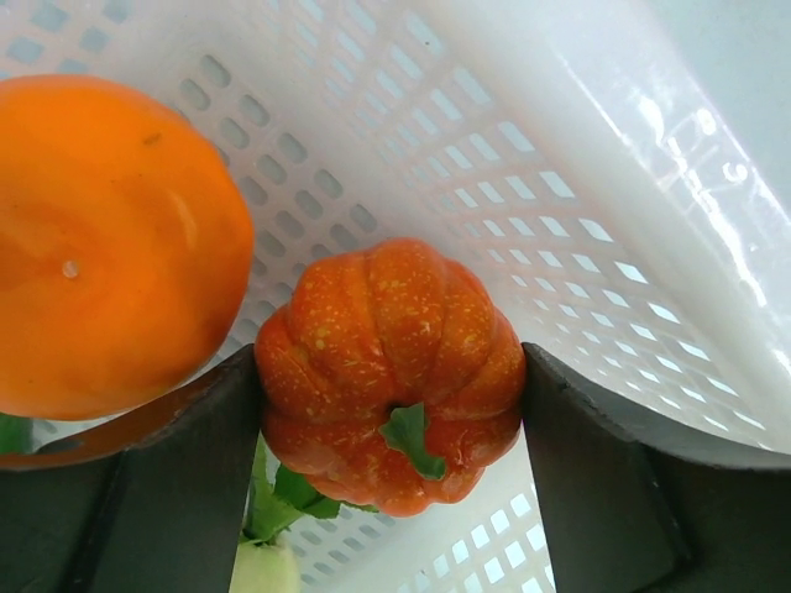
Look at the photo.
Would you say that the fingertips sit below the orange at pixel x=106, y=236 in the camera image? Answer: Yes.
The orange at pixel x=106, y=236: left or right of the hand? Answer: Left.
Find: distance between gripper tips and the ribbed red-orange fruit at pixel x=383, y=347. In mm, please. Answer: 36 millimeters.
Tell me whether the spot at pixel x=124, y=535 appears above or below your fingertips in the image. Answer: Below.
